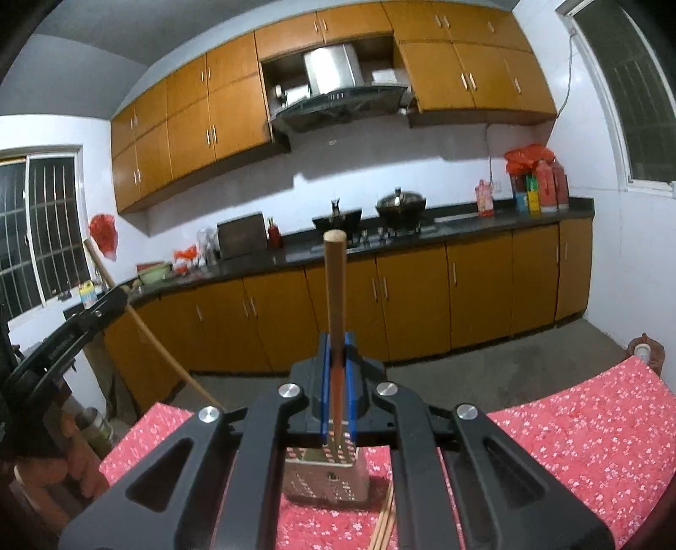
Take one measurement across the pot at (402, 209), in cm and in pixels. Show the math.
Actual size ≈ 28.3 cm
Edges: (377, 202), (422, 216)
Apparent size = sqrt((422 - 377)^2 + (216 - 202)^2) = 47 px
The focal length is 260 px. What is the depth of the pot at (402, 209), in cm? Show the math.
Distance = focal length * actual size / apparent size = 260 * 28.3 / 47 = 156.6 cm
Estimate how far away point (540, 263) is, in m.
1.195
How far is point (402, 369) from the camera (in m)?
1.465
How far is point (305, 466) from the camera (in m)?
0.216
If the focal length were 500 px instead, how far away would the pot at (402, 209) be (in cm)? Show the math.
Distance = focal length * actual size / apparent size = 500 * 28.3 / 47 = 301.1 cm
